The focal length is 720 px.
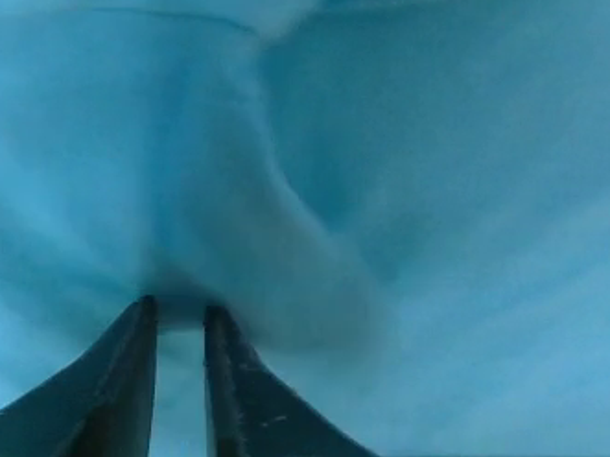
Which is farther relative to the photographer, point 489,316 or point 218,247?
point 489,316

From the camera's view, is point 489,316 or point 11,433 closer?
point 11,433

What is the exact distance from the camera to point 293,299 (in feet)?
0.497

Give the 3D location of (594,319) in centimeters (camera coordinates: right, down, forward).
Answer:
(6.6, 2.1, 17.7)

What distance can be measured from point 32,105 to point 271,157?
0.042m

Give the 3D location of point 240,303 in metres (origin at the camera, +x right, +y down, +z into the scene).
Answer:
(-0.013, 0.015, 0.148)

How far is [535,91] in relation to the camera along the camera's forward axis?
13.7cm

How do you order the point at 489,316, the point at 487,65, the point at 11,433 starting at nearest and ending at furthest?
1. the point at 11,433
2. the point at 487,65
3. the point at 489,316

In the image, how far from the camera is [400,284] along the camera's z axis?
15.9 cm

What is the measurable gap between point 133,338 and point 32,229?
0.100ft

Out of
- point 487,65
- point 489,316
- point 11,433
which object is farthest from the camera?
point 489,316

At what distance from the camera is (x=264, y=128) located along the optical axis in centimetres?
12.6

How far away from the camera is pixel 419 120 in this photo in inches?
5.30

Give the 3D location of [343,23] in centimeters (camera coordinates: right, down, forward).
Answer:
(0.6, -3.4, 12.0)

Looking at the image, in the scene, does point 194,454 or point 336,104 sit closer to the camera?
point 336,104

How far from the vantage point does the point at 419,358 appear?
17.4 centimetres

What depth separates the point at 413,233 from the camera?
5.94 inches

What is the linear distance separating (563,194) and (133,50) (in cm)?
9.1

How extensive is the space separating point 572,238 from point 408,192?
41 millimetres

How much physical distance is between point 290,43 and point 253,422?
0.064m

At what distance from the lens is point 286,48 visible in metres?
0.121

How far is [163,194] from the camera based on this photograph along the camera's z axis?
12.9cm

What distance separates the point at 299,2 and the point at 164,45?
22 millimetres
